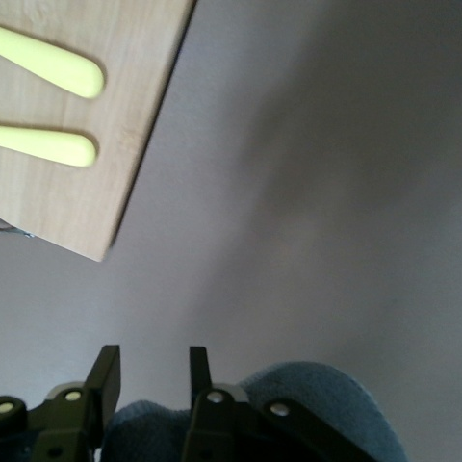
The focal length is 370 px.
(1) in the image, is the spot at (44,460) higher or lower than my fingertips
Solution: lower
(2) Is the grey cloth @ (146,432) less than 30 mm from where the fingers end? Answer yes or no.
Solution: no
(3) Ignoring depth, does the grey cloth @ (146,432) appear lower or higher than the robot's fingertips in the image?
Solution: lower
